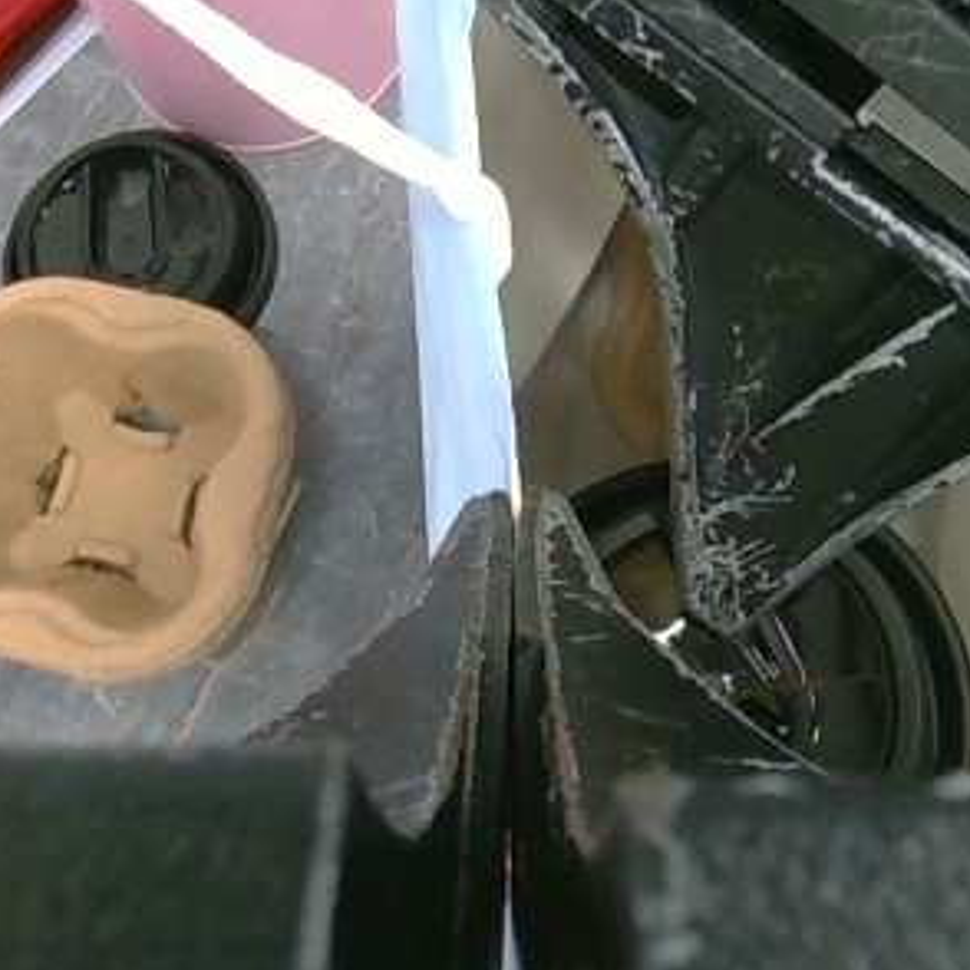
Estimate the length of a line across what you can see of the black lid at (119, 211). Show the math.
Actual span ≈ 8.1 cm
Edges: (29, 194), (275, 242)
Span in the image = sqrt((275 - 29)^2 + (242 - 194)^2) = 251 px
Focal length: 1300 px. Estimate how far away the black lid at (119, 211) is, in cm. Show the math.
Distance from the camera = focal length * actual span / span in the image = 1300 * 8.1 / 251 = 42.0 cm
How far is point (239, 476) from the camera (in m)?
0.352
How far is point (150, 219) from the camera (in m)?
0.417
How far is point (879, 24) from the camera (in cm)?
15.4
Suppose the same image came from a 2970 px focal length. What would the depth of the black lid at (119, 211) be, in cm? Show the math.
Distance from the camera = focal length * actual span / span in the image = 2970 * 8.1 / 251 = 95.8 cm
